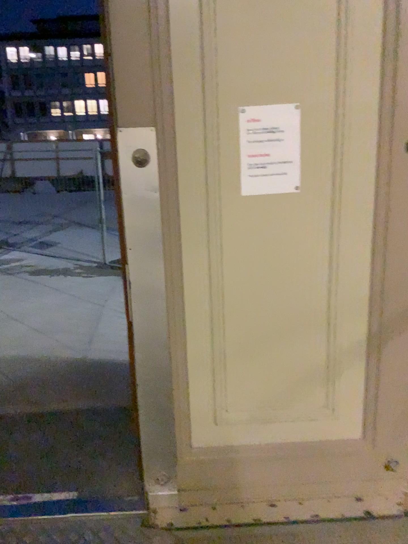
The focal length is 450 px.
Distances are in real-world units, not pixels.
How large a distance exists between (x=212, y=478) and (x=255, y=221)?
3.51 ft

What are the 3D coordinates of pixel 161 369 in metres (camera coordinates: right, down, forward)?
(-0.16, 0.40, 1.74)

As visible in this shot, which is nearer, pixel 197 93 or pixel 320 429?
pixel 197 93

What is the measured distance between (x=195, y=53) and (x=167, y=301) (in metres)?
0.86

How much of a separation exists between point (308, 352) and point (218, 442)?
0.51 meters

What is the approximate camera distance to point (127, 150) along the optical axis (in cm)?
154

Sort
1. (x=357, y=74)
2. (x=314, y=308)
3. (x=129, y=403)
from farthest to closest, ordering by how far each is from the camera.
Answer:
(x=129, y=403) > (x=314, y=308) > (x=357, y=74)

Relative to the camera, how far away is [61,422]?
8.61 ft

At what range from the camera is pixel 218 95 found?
59.6 inches

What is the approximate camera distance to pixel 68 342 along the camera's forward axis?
3975mm

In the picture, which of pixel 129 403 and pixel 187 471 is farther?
pixel 129 403

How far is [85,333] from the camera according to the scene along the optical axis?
13.7 feet

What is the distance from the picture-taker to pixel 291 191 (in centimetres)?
160

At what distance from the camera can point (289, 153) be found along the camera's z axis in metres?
1.57

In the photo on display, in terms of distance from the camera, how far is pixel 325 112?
5.05 ft

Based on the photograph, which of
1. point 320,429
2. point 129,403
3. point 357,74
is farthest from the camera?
point 129,403

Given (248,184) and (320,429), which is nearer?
(248,184)

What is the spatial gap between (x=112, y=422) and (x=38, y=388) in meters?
0.77

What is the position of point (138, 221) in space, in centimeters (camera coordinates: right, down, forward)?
(-23, -16, 160)

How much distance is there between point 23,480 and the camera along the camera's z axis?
2.14 m

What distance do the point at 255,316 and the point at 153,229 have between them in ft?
1.66

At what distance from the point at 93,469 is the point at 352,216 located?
66.2 inches

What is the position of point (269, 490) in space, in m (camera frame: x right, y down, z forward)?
(0.28, 0.93, 1.87)
